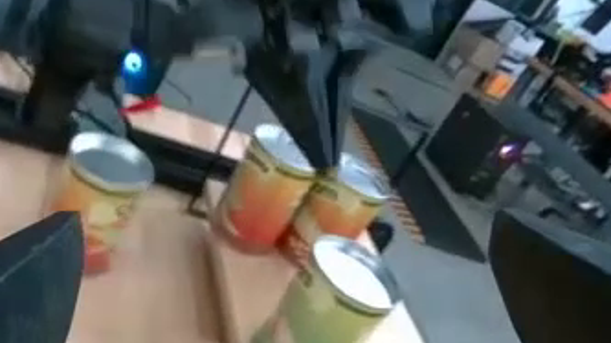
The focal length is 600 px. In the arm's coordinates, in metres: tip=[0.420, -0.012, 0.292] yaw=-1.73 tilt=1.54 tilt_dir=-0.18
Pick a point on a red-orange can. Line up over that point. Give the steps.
Red-orange can: at (272, 180)
Spot straight below the gripper: below the picture
Offset right in the picture ≈ 0.079 m
Offset up in the picture ≈ 0.356 m
Picture right, in the arm's axes = (cos(yaw), sin(yaw)) = (cos(-1.73), sin(-1.73)) = (-0.159, -0.987)
Picture up, in the arm's axes = (-sin(yaw), cos(yaw)) = (0.987, -0.159)
Move = offset right · picture right + offset up · picture up = 0.079 · (-0.159, -0.987) + 0.356 · (0.987, -0.159) = (0.339, -0.135) m
Goal = tip + move = (0.420, -0.012) + (0.339, -0.135) = (0.759, -0.147) m
Distance to move = √(0.339² + (-0.135)²) = 0.365 m
Lined up already (within 0.02 m)? 0.365 ≥ 0.02, so no
